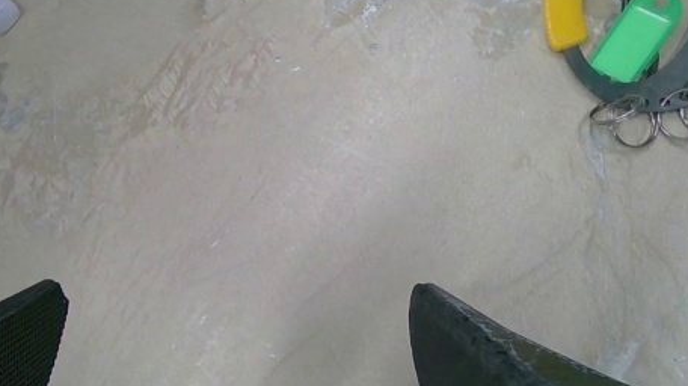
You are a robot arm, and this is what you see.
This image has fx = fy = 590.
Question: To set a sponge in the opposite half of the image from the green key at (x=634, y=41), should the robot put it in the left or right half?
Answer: Left.

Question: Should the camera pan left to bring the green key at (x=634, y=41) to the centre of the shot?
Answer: No.

